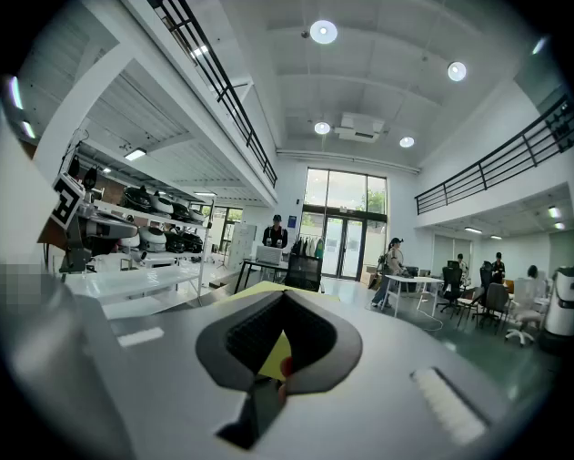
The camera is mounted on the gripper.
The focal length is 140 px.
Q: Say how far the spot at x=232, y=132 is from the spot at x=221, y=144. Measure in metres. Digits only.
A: 0.27
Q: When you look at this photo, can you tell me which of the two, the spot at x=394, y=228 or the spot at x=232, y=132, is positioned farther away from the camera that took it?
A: spot at x=394, y=228
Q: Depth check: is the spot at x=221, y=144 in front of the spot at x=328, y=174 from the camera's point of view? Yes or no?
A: yes
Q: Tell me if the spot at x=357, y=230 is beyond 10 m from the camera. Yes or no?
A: no
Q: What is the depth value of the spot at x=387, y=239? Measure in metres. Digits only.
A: 4.51
